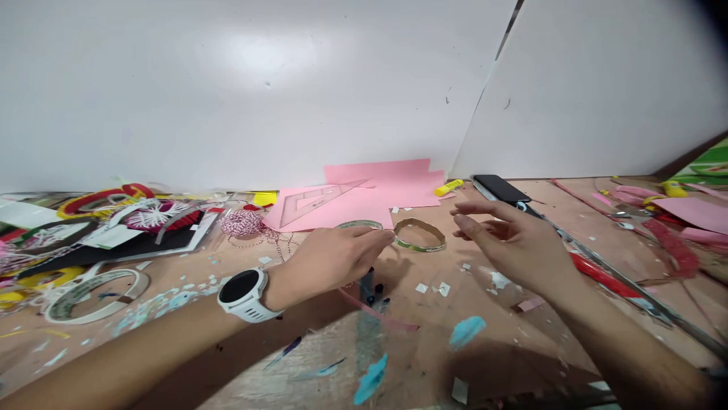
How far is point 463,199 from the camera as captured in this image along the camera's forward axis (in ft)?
1.72

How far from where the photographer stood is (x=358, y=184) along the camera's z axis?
496mm

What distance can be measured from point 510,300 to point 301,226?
1.382ft

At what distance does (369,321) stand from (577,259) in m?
0.41

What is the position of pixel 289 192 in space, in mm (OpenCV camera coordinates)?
(-227, -42, 495)

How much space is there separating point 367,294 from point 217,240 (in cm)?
33.3

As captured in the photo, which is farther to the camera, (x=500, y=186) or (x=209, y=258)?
(x=500, y=186)

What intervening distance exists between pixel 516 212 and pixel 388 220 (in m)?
0.27

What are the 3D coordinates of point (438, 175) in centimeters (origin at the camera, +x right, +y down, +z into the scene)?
(21.7, -11.9, 56.1)

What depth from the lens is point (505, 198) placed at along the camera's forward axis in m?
0.47

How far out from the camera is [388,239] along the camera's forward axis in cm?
23.3

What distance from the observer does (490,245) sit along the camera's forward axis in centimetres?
18.4

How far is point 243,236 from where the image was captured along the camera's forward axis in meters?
0.37

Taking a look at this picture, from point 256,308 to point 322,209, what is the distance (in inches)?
11.60

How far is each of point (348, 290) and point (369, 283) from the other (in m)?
0.04

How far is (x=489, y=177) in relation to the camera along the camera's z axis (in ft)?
1.74

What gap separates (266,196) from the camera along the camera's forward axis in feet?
1.62

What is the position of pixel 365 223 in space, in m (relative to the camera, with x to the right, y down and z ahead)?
(-0.009, 0.044, 0.311)

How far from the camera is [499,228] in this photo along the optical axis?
0.23 meters
